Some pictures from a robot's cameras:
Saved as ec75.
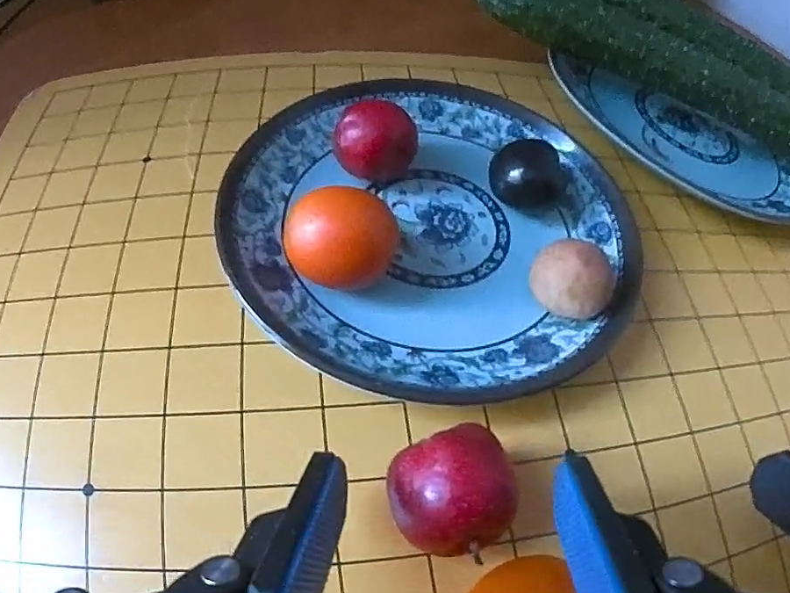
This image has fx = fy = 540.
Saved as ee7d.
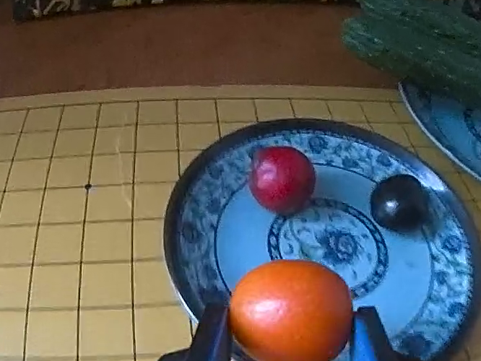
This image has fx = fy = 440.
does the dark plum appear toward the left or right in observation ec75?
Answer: Right
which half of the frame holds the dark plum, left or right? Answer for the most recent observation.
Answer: Right
